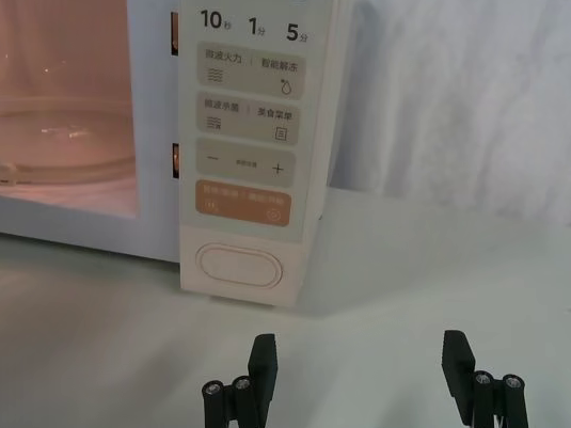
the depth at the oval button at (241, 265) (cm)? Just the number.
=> 27.4
